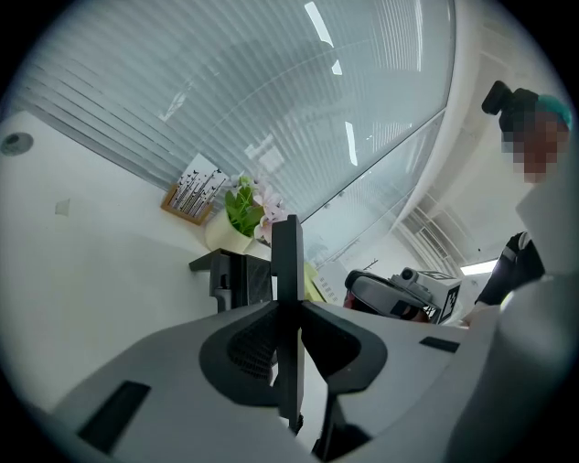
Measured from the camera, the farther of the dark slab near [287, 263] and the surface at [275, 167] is the surface at [275, 167].
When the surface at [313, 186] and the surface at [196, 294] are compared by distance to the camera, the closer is the surface at [196, 294].
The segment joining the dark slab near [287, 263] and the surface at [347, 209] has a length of 0.787m.
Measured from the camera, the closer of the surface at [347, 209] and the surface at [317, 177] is the surface at [317, 177].
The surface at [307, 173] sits 0.463m from the camera.
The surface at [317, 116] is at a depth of 0.319m.
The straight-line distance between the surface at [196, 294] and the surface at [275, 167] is 0.373m.
